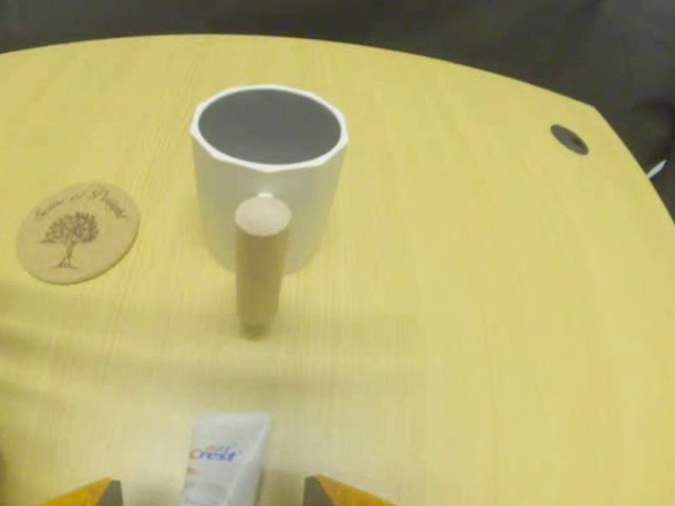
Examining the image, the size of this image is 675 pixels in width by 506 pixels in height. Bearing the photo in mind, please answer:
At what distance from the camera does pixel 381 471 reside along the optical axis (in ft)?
0.627

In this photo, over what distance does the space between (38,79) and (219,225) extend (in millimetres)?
392

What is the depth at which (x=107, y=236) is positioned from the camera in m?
0.247

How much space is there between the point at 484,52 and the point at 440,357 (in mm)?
531

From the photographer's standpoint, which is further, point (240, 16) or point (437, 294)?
point (240, 16)

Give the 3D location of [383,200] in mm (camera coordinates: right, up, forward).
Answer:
(35, 43, 307)

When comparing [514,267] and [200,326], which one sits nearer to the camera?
[200,326]

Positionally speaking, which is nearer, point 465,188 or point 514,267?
point 514,267

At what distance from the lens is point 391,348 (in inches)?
9.28

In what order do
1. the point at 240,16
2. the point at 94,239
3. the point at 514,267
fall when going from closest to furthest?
1. the point at 94,239
2. the point at 514,267
3. the point at 240,16

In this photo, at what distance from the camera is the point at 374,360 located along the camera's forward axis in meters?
0.229

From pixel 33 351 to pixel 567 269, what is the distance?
1.263ft

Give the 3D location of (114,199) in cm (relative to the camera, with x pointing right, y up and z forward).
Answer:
(-15.6, 4.7, 26.8)

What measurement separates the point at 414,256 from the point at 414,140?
5.69 inches

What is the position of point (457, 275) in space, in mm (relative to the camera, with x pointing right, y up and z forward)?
(82, -15, 277)

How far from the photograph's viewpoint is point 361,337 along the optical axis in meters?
0.236

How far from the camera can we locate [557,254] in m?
0.313

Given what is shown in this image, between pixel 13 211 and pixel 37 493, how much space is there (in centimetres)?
23.3

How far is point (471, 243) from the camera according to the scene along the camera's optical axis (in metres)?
0.297

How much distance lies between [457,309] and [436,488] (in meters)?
0.123

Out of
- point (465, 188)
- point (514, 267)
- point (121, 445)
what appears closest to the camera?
point (121, 445)

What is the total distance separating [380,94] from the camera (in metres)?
0.409

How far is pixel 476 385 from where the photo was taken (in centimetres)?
23.1
